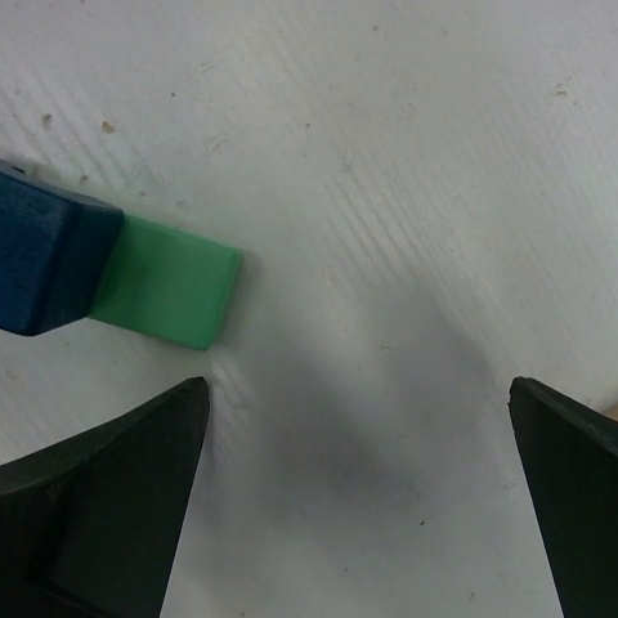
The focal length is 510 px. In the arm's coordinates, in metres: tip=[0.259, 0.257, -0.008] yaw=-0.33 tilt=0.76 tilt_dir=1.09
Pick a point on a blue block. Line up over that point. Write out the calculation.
Blue block: pixel (30, 243)
Spot straight below the gripper: (361, 373)
Gap right in the image ≈ -0.072 m
Gap up in the image ≈ 0.039 m
Image right, in the arm's axes = (cos(yaw), sin(yaw)) = (cos(-0.33), sin(-0.33)) = (0.946, -0.324)
Image up, in the arm's axes = (-sin(yaw), cos(yaw)) = (0.324, 0.946)
Move = gap right · image right + gap up · image up = -0.072 · (0.946, -0.324) + 0.039 · (0.324, 0.946) = (-0.055, 0.060) m
Goal = tip + move = (0.259, 0.257) + (-0.055, 0.060) = (0.204, 0.317) m
Distance to move = √((-0.055)² + 0.060²) = 0.081 m
Lined up before the move (within 0.02 m)? 0.081 ≥ 0.02, so no
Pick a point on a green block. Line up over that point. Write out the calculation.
Green block: pixel (168, 282)
Spot straight below the gripper: (361, 373)
Gap right in the image ≈ -0.053 m
Gap up in the image ≈ 0.028 m
Image right, in the arm's axes = (cos(yaw), sin(yaw)) = (cos(-0.33), sin(-0.33)) = (0.946, -0.324)
Image up, in the arm's axes = (-sin(yaw), cos(yaw)) = (0.324, 0.946)
Move = gap right · image right + gap up · image up = -0.053 · (0.946, -0.324) + 0.028 · (0.324, 0.946) = (-0.041, 0.044) m
Goal = tip + move = (0.259, 0.257) + (-0.041, 0.044) = (0.218, 0.301) m
Distance to move = √((-0.041)² + 0.044²) = 0.060 m
Lined up before the move (within 0.02 m)? 0.060 ≥ 0.02, so no
